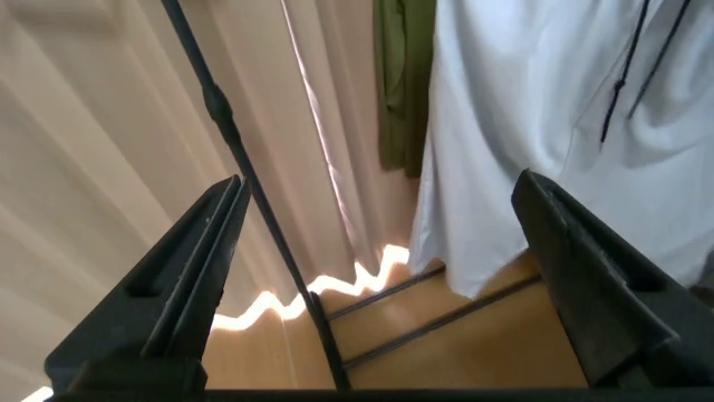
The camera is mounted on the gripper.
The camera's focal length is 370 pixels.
1. So how far away from us is the spot at (37, 84) in this picture? A rough figure will do.
approximately 66 cm
2. Estimate the camera's range to the spot at (386, 137). A rough figure will do.
approximately 90 cm
3. Which is closest to the camera between the spot at (77, 113) and the spot at (306, 280)?
the spot at (77, 113)
4. Distance, the spot at (222, 348) to the spot at (37, 84)? A rough figure will do.
approximately 95 cm
5. quick q: the spot at (222, 348) farther from cam than the spot at (387, 169)? Return a boolean.
true
6. Depth of the spot at (137, 56) from the viewer? A rough figure will do.
approximately 68 cm
